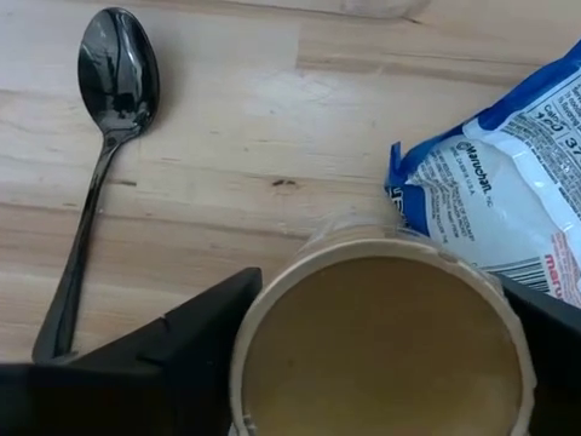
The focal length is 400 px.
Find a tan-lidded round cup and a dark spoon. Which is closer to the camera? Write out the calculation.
Tan-lidded round cup: pixel (381, 350), depth ≈ 7.8 cm
Dark spoon: pixel (115, 64), depth ≈ 16.4 cm
Comparison: 7.8 < 16.4
Closer to the camera: tan-lidded round cup
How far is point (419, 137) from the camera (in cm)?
18.1
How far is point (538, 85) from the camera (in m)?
0.147
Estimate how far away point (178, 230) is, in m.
0.189
